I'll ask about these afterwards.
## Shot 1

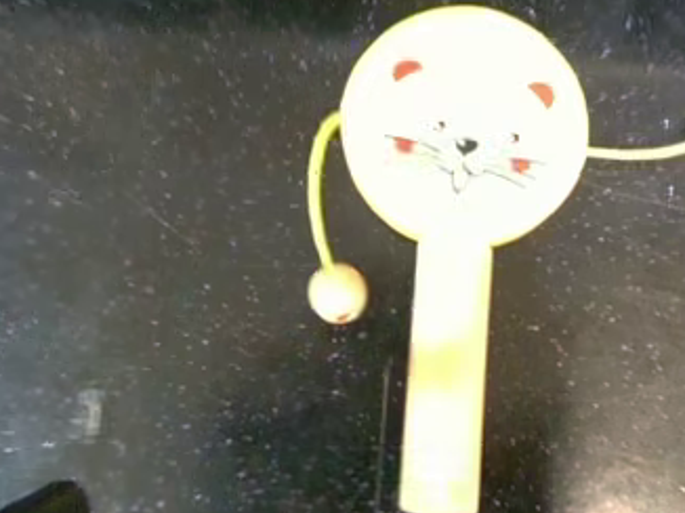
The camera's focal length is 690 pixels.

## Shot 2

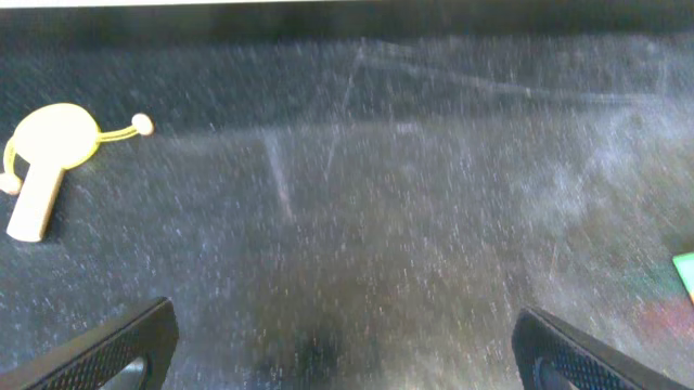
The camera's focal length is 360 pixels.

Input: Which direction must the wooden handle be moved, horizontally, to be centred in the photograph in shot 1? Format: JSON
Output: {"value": "left"}
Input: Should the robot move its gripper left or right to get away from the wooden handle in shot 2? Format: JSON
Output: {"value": "right"}
